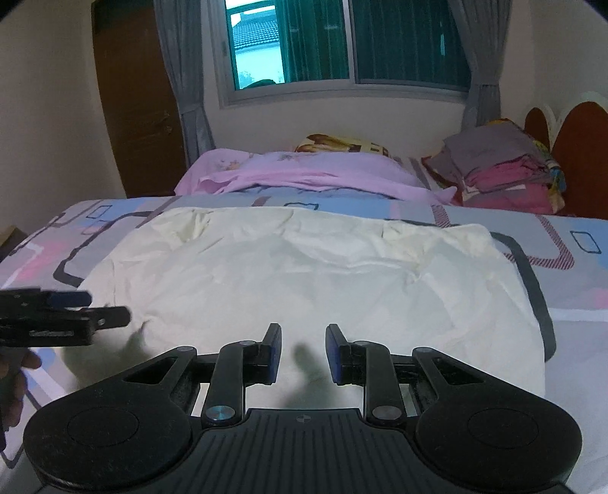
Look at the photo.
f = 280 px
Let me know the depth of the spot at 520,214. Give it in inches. 15.9 inches
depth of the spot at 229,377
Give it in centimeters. 7.2 centimeters
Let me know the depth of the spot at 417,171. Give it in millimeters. 1348 millimeters
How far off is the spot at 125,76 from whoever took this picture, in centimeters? 150.6 centimeters
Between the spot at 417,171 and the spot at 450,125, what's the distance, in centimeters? 46.5 centimeters
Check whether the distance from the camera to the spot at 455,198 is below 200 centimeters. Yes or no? yes
